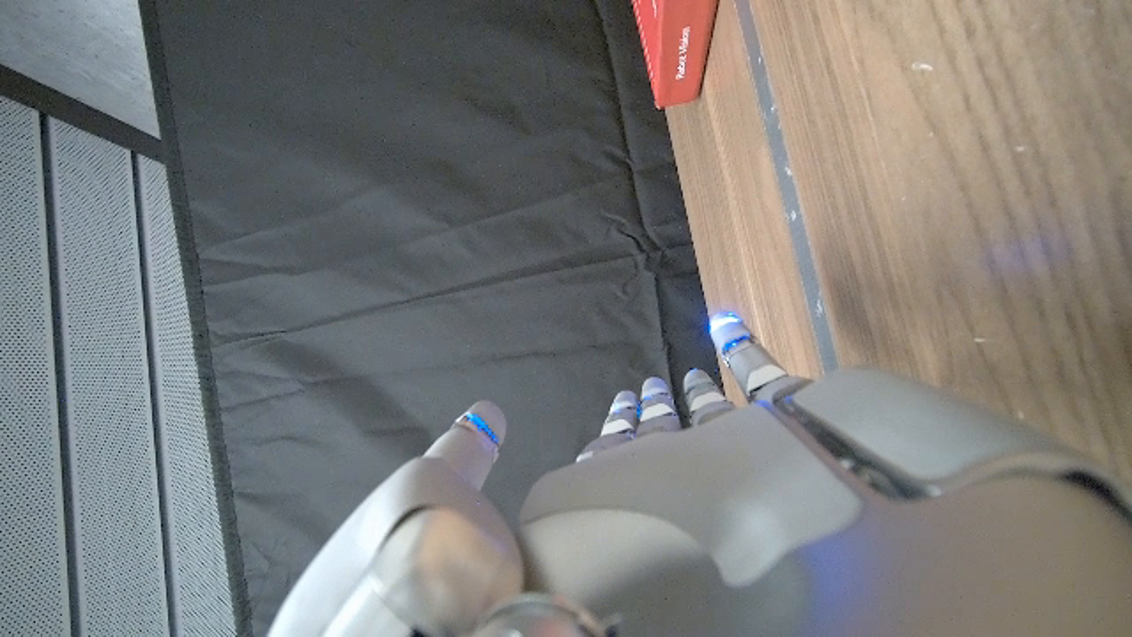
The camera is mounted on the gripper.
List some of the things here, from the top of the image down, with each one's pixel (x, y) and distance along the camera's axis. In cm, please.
1. red box: [674, 34]; 29.3 cm
2. black fabric sheet: [404, 214]; 61.3 cm

